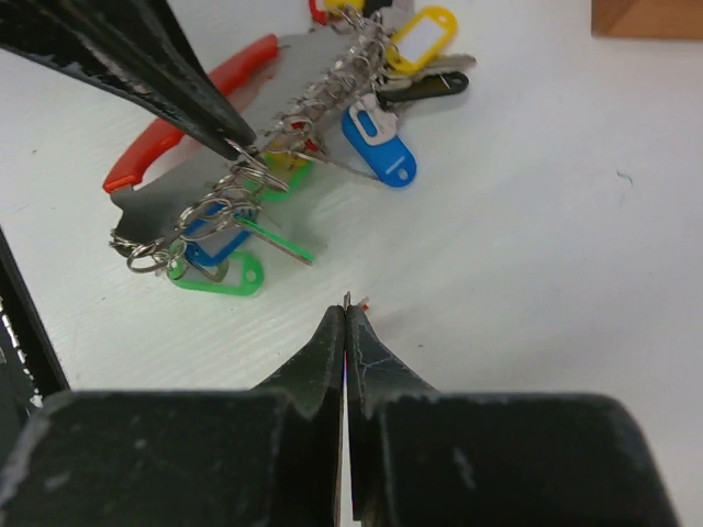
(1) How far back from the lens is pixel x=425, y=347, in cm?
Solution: 21.4
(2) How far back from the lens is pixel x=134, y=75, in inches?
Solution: 4.7
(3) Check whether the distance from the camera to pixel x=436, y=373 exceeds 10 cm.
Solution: Yes.
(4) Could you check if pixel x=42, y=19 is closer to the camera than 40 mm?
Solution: No.
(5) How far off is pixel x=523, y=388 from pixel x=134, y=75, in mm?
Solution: 207
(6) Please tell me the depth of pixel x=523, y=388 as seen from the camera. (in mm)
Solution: 212
